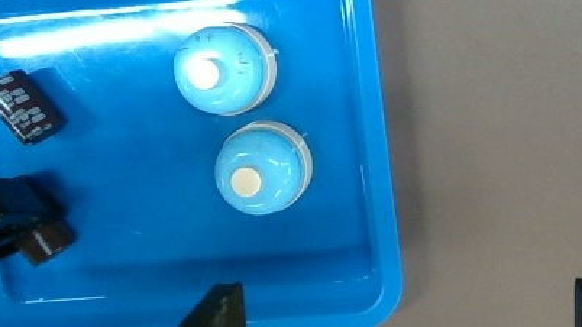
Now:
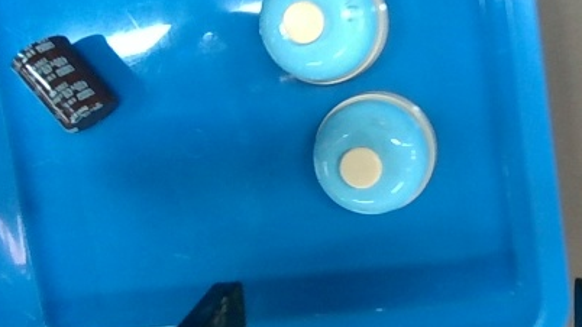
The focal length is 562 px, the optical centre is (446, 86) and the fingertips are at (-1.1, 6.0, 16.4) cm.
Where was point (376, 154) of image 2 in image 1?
[257, 172]
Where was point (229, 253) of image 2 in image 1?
[151, 241]
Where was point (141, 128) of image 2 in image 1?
[83, 141]
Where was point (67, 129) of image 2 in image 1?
[23, 143]
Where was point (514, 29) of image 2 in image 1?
[362, 84]
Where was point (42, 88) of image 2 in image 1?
[4, 112]
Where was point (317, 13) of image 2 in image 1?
[215, 68]
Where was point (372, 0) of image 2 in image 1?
[262, 52]
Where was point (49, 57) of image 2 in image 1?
[10, 88]
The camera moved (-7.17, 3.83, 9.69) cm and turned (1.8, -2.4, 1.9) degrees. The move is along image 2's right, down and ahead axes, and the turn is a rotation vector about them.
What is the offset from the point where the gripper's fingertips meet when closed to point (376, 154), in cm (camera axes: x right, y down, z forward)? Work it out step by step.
Same point in image 1: (257, 172)
Lens distortion: small
Without the rotation = (257, 172) rotated by (-1.8, 2.4, -1.9) degrees = (285, 195)
Shift in x = 285 - 376 = -91 px
Pixels from centre = 285 - 446 = -161 px
Depth = (focal length × move right - pixels from centre × move ahead) / shift = (562 × (-7.17) - (-161) × 9.69) / (-91) = (-4029.54 - (-1560.09)) / (-91) = -2469.45 / (-91) = 27.1 cm
Right of the camera = (x - centre x) × depth / focal length = (376 - 446) × 27.1 / 562 = -3.4 cm
Down from the camera = (y - centre y) × depth / focal length = (154 - 86) × 27.1 / 562 = 3.3 cm
Offset = (right, down, depth) - fingertips = (-3.4, 3.3, 27.1) - (-1.1, 6.0, 16.4) = (-2.3, -2.7, 10.7) cm
Between the fingers? no
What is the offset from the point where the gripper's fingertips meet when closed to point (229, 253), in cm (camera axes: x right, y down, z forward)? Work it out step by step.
Same point in image 1: (151, 241)
Lens distortion: small
Without the rotation = (151, 241) rotated by (-1.8, 2.4, -1.9) degrees = (183, 266)
Shift in x = 183 - 229 = -46 px
Pixels from centre = 183 - 446 = -263 px
Depth = (focal length × move right - pixels from centre × move ahead) / shift = (562 × (-7.17) - (-263) × 9.69) / (-46) = (-4029.54 - (-2548.47)) / (-46) = -1481.07 / (-46) = 32.2 cm
Right of the camera = (x - centre x) × depth / focal length = (229 - 446) × 32.2 / 562 = -12.4 cm
Down from the camera = (y - centre y) × depth / focal length = (253 - 86) × 32.2 / 562 = 9.6 cm
Offset = (right, down, depth) - fingertips = (-12.4, 9.6, 32.2) - (-1.1, 6.0, 16.4) = (-11.3, 3.6, 15.8) cm
Between the fingers? no
